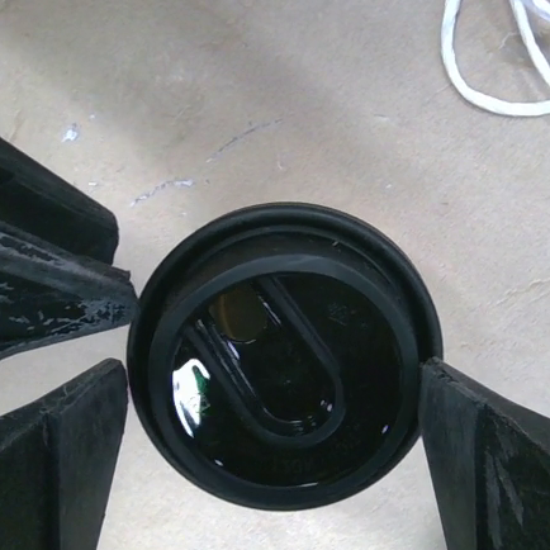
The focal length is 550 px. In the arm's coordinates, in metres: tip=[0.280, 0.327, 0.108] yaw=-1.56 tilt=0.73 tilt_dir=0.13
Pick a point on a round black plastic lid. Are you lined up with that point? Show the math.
Round black plastic lid: at (287, 335)
Going straight down, the gripper lands at: (270, 369)
Offset right in the image ~ 0.005 m
Offset up in the image ~ 0.012 m
Image right, in the arm's axes = (cos(yaw), sin(yaw)) = (cos(-1.56), sin(-1.56)) = (0.011, -1.000)
Image up, in the arm's axes = (-sin(yaw), cos(yaw)) = (1.000, 0.011)
Move = offset right * image right + offset up * image up = 0.005 * (0.011, -1.000) + 0.012 * (1.000, 0.011) = (0.012, -0.005) m
New position = tip + move = (0.280, 0.327) + (0.012, -0.005) = (0.292, 0.322) m
Length of the move = sqrt(0.012**2 + (-0.005)**2) = 0.013 m
Lined up (within 0.02 m)? 0.013 < 0.02, so yes
